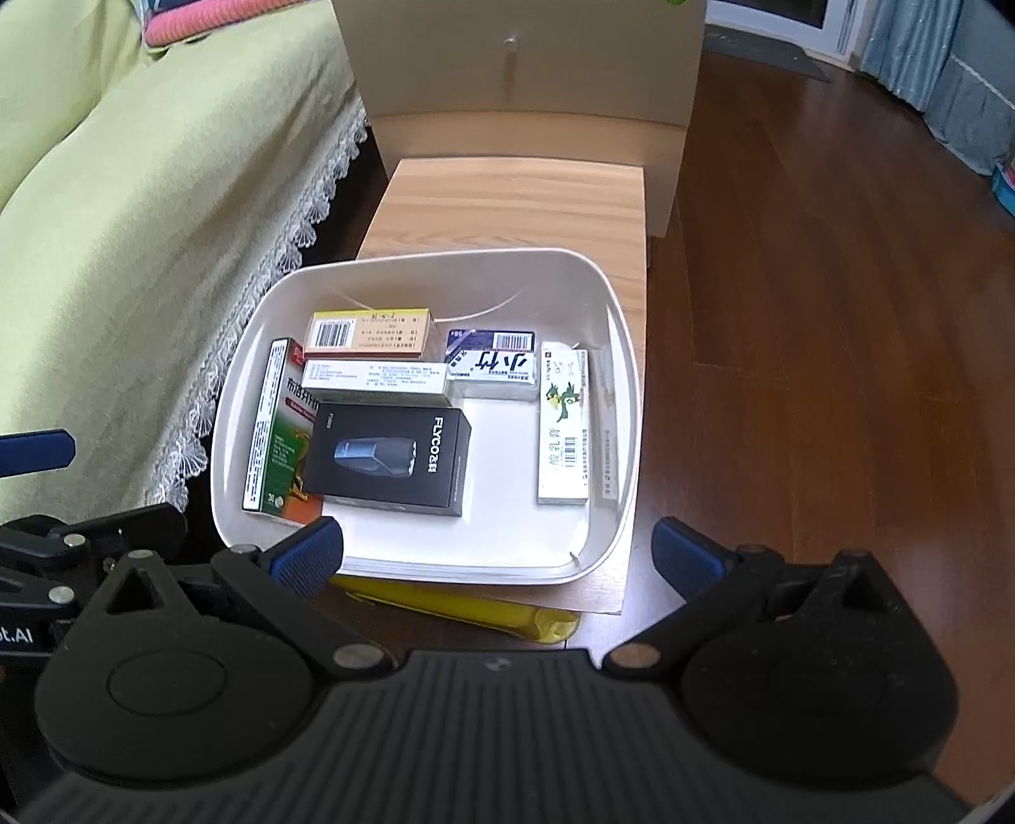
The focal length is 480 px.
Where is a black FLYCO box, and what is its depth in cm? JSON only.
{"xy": [372, 456], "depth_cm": 36.8}
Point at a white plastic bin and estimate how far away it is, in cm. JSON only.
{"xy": [505, 539], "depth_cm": 37.6}
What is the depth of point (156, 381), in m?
0.404
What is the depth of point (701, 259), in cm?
73.7
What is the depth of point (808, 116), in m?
1.008
